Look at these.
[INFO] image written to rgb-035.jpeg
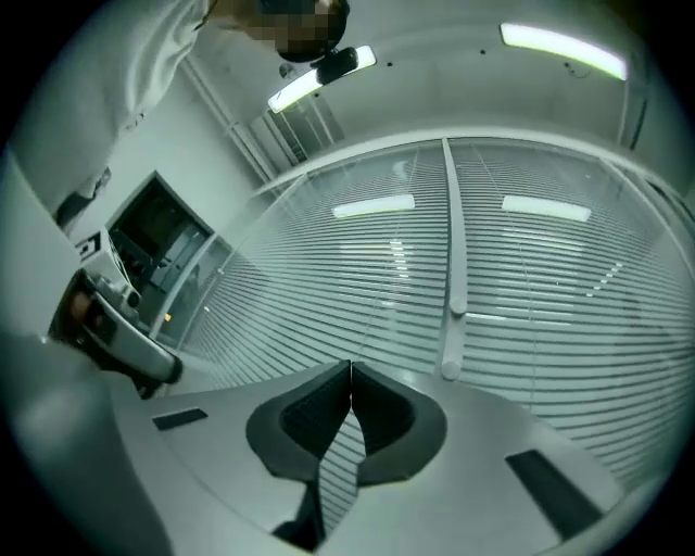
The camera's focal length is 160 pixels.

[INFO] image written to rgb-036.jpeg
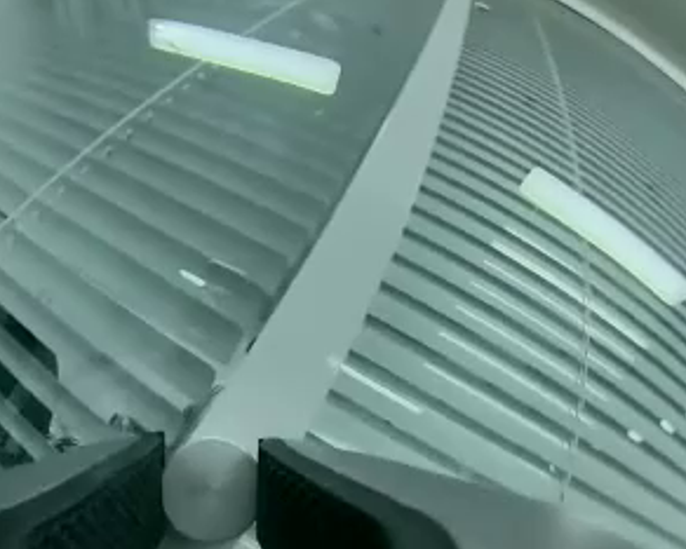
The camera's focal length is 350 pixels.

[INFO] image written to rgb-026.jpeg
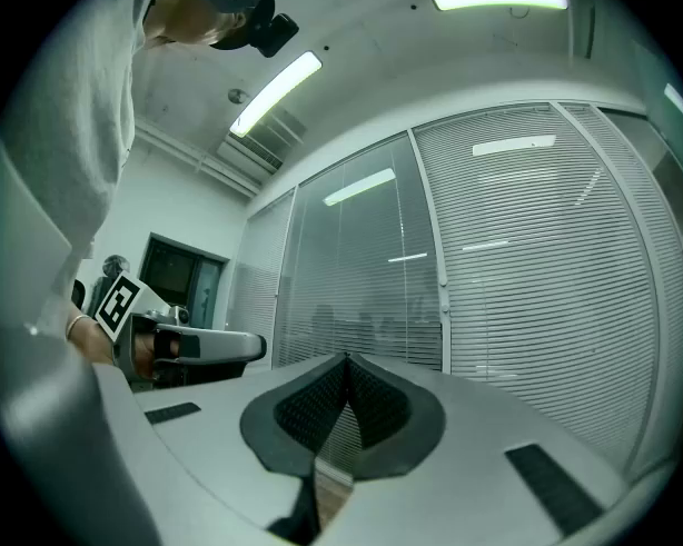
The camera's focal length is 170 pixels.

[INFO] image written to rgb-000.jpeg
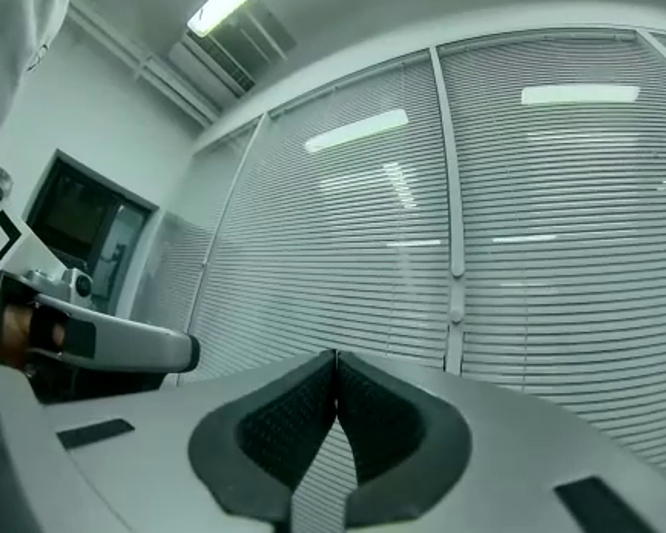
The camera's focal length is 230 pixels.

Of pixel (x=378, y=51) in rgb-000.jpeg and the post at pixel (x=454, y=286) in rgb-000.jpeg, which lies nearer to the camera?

the post at pixel (x=454, y=286) in rgb-000.jpeg

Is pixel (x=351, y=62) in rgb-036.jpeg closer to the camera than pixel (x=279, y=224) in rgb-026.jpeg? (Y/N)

Y

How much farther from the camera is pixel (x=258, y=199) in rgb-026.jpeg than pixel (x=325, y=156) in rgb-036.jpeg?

199.3 cm

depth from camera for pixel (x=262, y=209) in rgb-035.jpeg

164.9 cm

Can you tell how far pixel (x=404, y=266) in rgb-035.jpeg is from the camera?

42.6 cm

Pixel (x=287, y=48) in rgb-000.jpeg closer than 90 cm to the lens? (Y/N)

N

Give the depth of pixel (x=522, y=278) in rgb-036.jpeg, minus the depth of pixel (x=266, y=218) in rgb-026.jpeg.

-163.2 cm

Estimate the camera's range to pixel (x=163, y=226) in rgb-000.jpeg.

179.4 cm

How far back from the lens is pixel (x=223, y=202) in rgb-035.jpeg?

188.6 cm

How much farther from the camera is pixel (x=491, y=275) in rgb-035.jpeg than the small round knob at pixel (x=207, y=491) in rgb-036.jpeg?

19.2 cm

